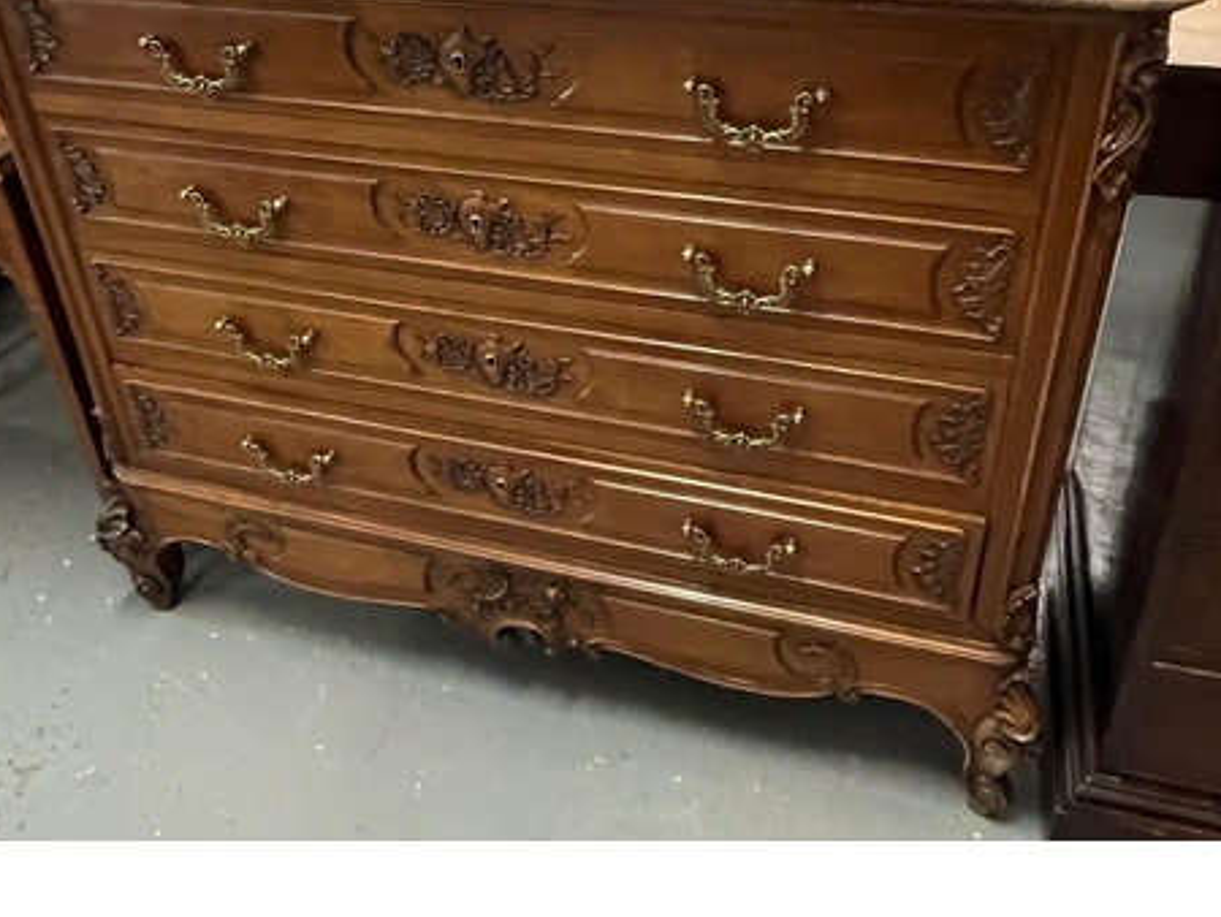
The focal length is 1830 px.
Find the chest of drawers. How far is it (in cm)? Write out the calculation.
Pixel: (595, 218)
Opposite edges: (9, 120), (1094, 305)
Size in pixels = √((1094 - 9)² + (305 - 120)²) = 1101 px
Physical size ≈ 115.0 cm
Depth = focal length · physical size / size in pixels = 1830 · 115.0 / 1101 = 191.1 cm
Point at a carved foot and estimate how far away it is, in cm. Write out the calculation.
Pixel: (1002, 744)
Opposite edges: (980, 815), (1024, 671)
Size in pixels = √((1024 - 980)² + (815 - 671)²) = 151 px
Physical size ≈ 16.8 cm
Depth = focal length · physical size / size in pixels = 1830 · 16.8 / 151 = 203.6 cm
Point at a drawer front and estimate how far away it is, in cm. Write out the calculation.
Pixel: (573, 74)
Opposite edges: (12, 25), (1054, 107)
Size in pixels = √((1054 - 12)² + (107 - 25)²) = 1045 px
Physical size ≈ 101.8 cm
Depth = focal length · physical size / size in pixels = 1830 · 101.8 / 1045 = 178.3 cm
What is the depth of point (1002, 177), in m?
1.711
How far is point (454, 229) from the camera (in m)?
1.933
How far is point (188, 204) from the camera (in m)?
2.031
